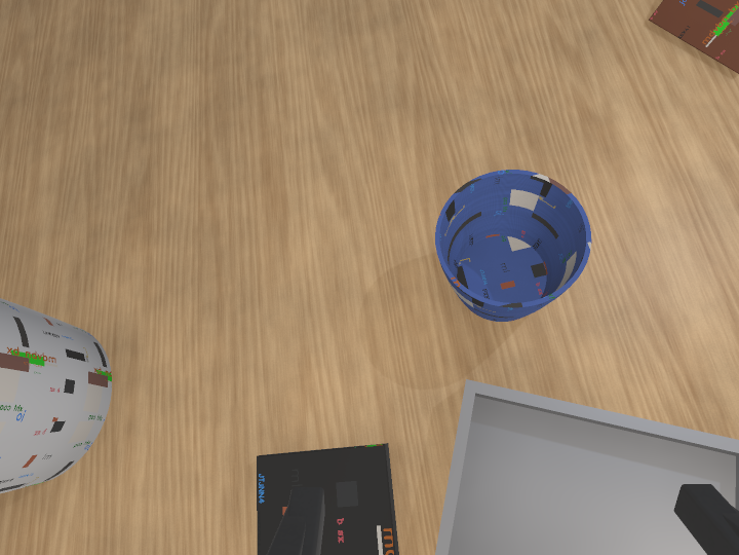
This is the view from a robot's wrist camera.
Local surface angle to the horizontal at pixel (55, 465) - 84°
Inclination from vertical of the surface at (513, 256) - 90°
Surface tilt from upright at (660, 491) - 90°
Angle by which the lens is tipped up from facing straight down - 22°
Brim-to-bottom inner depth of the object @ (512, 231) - 66mm
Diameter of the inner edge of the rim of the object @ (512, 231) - 73mm
